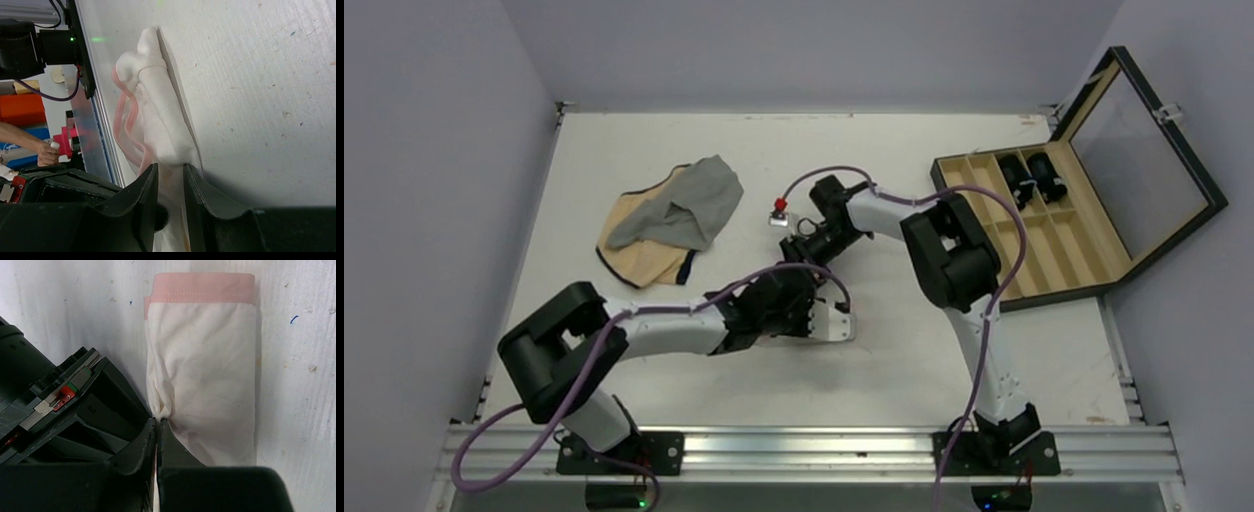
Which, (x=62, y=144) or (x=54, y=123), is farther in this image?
(x=54, y=123)

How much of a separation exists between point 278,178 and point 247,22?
6.8 cm

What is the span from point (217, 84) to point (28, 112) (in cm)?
244.0

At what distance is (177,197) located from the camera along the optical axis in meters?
0.155

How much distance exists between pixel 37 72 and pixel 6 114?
83.38 inches

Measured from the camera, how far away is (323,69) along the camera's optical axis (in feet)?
0.219

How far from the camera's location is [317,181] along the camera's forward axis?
75mm

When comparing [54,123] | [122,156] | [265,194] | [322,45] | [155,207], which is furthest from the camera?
[54,123]

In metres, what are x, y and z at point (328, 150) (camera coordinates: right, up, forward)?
(0.054, -0.007, 0.070)

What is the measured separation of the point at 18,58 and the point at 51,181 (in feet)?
1.002

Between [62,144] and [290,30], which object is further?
[62,144]

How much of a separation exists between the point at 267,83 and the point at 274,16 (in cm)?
2.5

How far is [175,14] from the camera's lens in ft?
0.424

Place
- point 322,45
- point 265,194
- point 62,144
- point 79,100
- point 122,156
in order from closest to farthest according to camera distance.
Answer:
1. point 322,45
2. point 265,194
3. point 122,156
4. point 79,100
5. point 62,144

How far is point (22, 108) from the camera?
6.709ft

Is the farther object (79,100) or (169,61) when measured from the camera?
(79,100)

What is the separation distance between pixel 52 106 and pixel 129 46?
2210 millimetres

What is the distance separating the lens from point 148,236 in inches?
3.87

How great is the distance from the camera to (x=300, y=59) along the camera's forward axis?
7.2cm

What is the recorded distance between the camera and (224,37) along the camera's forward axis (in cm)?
9.9

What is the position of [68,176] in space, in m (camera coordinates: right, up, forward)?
(-0.072, -0.033, 0.143)

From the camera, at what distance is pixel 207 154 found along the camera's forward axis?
13.0 cm

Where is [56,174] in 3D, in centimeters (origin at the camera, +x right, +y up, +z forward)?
(-7.9, -3.1, 14.0)
